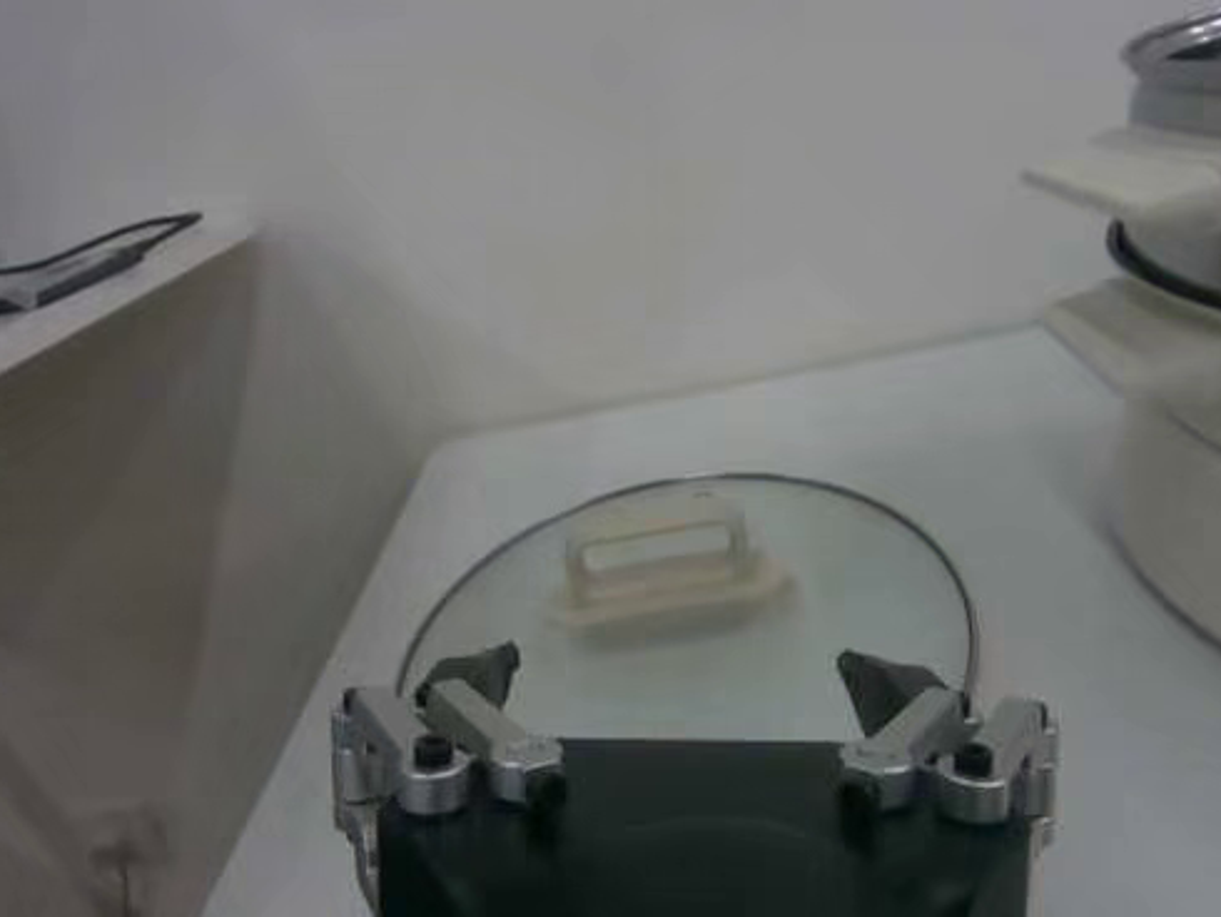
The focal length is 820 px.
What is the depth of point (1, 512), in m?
0.681
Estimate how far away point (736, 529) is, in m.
0.371
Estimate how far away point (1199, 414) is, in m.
0.288
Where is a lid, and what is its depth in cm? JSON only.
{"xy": [681, 599], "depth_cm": 37.4}
